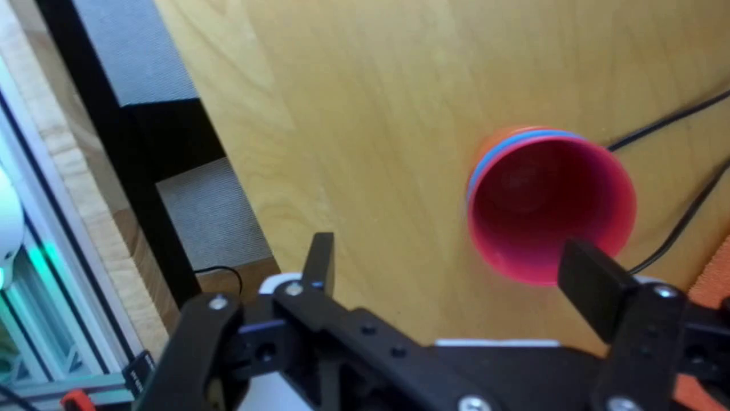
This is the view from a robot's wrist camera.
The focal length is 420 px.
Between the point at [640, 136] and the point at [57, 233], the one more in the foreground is the point at [640, 136].
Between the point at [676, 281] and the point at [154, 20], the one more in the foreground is the point at [676, 281].
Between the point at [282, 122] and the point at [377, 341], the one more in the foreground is the point at [377, 341].
